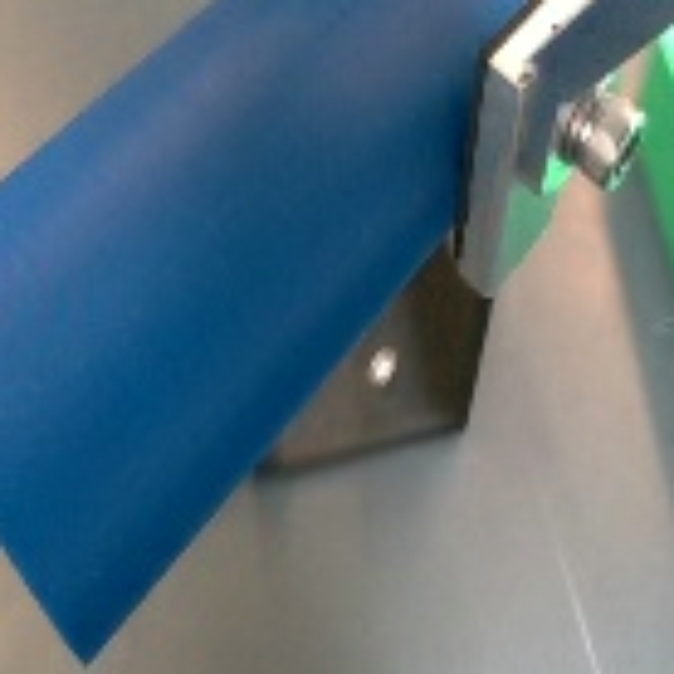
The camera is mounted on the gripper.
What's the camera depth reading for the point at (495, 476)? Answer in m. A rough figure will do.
Approximately 0.31 meters.
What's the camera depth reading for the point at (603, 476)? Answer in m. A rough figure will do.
Approximately 0.31 meters.
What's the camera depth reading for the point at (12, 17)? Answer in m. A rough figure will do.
Approximately 0.43 meters.
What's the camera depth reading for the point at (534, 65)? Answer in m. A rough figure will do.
Approximately 0.10 meters.
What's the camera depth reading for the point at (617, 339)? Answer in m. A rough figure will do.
Approximately 0.34 meters.
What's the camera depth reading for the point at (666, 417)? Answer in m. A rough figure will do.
Approximately 0.32 meters.
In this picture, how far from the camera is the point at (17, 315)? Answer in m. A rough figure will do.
Approximately 0.10 meters.
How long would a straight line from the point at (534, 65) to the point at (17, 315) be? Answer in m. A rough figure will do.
Approximately 0.07 meters.
